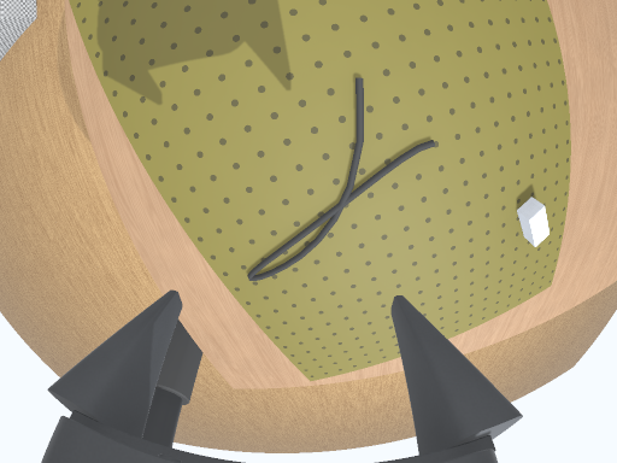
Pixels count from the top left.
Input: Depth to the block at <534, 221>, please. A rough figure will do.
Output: about 207 mm
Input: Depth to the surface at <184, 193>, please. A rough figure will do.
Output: about 216 mm
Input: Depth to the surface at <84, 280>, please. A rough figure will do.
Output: about 1286 mm
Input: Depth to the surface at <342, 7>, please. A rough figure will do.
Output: about 144 mm
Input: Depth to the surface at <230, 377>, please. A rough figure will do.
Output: about 380 mm
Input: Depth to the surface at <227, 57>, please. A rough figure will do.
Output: about 161 mm
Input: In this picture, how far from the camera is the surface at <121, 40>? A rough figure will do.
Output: about 141 mm
